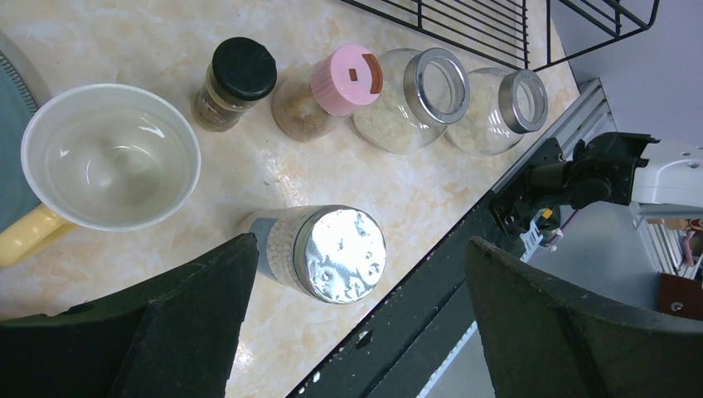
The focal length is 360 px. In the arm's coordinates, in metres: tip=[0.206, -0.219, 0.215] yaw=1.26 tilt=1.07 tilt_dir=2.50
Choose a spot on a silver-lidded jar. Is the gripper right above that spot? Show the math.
Silver-lidded jar: at (321, 244)
Spot straight below the gripper: (306, 243)
Gap right in the image: about 0.009 m
Gap up in the image: about 0.000 m
Image right, in the arm's axes = (cos(yaw), sin(yaw)) = (cos(1.26), sin(1.26)) = (0.306, 0.952)
Image up, in the arm's axes = (-sin(yaw), cos(yaw)) = (-0.952, 0.306)
Move = gap right * image right + gap up * image up = 0.009 * (0.306, 0.952) + 0.000 * (-0.952, 0.306) = (0.003, 0.009) m
New position = tip + move = (0.206, -0.219) + (0.003, 0.009) = (0.209, -0.210) m
Length of the move = sqrt(0.003^2 + 0.009^2) = 0.009 m
Lined up (within 0.02 m)? 0.009 < 0.02, so yes
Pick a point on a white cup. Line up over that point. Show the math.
White cup: at (110, 148)
Spot straight below the gripper: (306, 243)
Gap right in the image: about -0.105 m
Gap up in the image: about 0.070 m
Image right, in the arm's axes = (cos(yaw), sin(yaw)) = (cos(1.26), sin(1.26)) = (0.306, 0.952)
Image up, in the arm's axes = (-sin(yaw), cos(yaw)) = (-0.952, 0.306)
Move = gap right * image right + gap up * image up = -0.105 * (0.306, 0.952) + 0.070 * (-0.952, 0.306) = (-0.099, -0.079) m
New position = tip + move = (0.206, -0.219) + (-0.099, -0.079) = (0.107, -0.298) m
Length of the move = sqrt((-0.099)^2 + (-0.079)^2) = 0.127 m
Lined up to begin with (within 0.02 m)? 0.127 >= 0.02, so no
